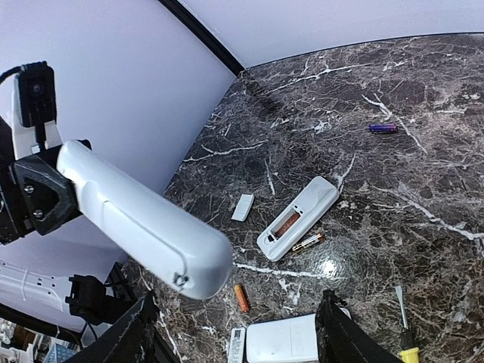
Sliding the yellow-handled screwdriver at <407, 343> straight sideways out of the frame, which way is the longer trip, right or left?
Left
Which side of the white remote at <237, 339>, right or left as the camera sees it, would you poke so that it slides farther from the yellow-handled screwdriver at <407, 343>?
Right
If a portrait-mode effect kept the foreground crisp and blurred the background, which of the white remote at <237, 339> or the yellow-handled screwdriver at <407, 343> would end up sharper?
The yellow-handled screwdriver
